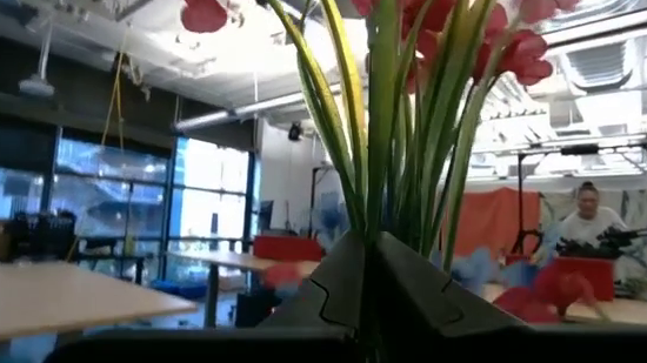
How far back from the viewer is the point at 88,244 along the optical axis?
379.3cm

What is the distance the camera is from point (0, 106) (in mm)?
3885

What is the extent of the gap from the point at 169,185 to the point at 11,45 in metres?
2.10

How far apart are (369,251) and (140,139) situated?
5.23 meters

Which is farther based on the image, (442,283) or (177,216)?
(177,216)

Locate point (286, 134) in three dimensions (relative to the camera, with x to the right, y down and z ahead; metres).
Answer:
(-0.491, -0.629, 5.170)

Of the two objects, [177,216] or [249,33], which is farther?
[177,216]

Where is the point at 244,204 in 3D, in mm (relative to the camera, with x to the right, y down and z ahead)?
(-1088, 325, 5318)

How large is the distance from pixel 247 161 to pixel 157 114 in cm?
130.1

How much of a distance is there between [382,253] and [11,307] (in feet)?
6.06

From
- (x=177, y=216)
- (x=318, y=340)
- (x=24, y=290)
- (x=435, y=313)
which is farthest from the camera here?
(x=177, y=216)

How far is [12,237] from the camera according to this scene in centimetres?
333.1

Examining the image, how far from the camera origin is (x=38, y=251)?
3404 mm

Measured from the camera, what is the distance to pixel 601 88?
3.65 metres

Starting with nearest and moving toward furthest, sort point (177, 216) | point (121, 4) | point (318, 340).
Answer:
point (318, 340)
point (121, 4)
point (177, 216)

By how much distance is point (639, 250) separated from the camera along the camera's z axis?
2.38 meters

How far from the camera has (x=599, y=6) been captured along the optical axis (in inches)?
86.11

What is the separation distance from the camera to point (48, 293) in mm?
1711

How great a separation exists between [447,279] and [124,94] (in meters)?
5.38

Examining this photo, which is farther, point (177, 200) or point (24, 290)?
point (177, 200)

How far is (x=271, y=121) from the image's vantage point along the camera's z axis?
17.351 ft

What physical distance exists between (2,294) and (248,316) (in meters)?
2.09

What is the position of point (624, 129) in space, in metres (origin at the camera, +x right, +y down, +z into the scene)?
(3.269, -0.562, 4.003)
